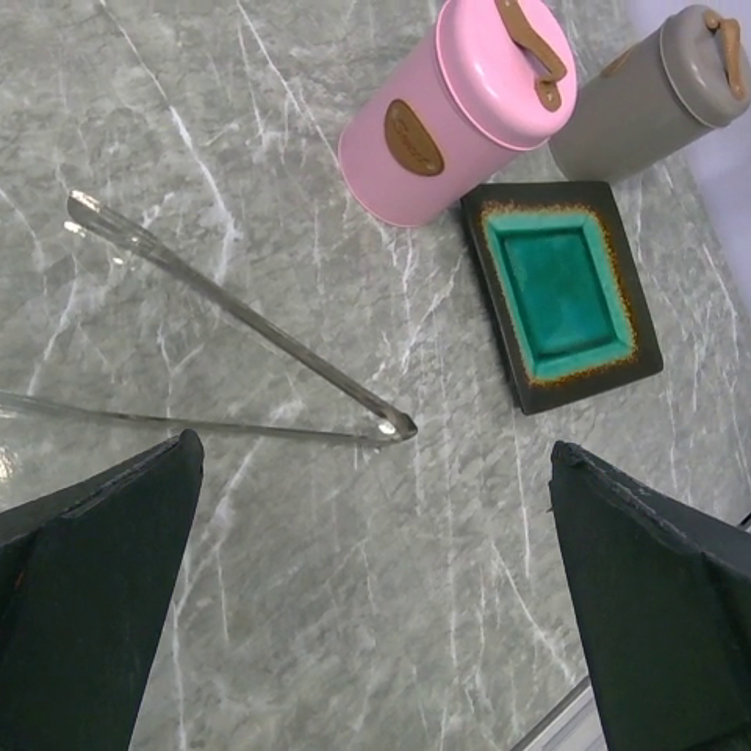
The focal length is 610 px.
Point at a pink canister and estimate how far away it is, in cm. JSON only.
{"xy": [485, 86], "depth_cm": 37.0}
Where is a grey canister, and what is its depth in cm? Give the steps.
Pixel: (676, 86)
Opposite edges: (623, 53), (679, 147)
Span in the image = sqrt((679 - 623)^2 + (147 - 53)^2) = 109 px
Actual span: about 10.2 cm
Distance from the camera = focal length * actual span / span in the image = 610 * 10.2 / 109 = 57.1 cm
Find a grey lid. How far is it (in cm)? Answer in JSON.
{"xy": [693, 61], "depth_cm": 51.4}
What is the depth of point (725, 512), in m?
0.69
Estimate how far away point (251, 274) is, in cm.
43.5
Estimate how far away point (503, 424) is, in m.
0.53
